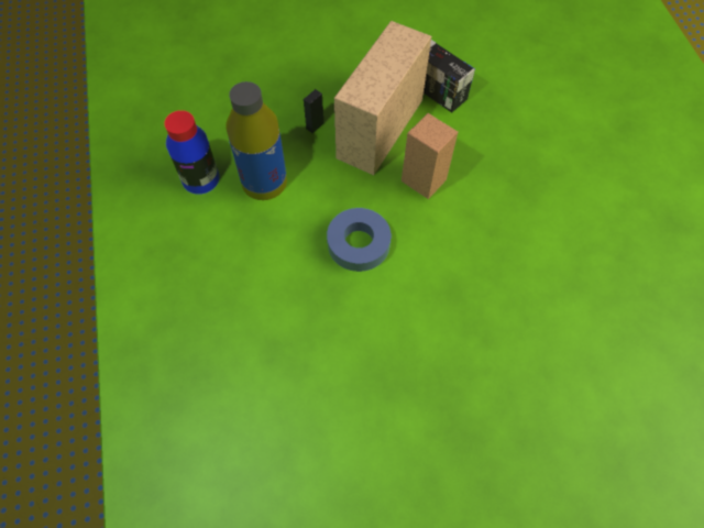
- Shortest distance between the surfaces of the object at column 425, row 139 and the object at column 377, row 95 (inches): 1.2
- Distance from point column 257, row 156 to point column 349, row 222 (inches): 4.7
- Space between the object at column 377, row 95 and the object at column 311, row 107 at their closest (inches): 1.5
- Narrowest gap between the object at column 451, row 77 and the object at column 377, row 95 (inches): 0.4
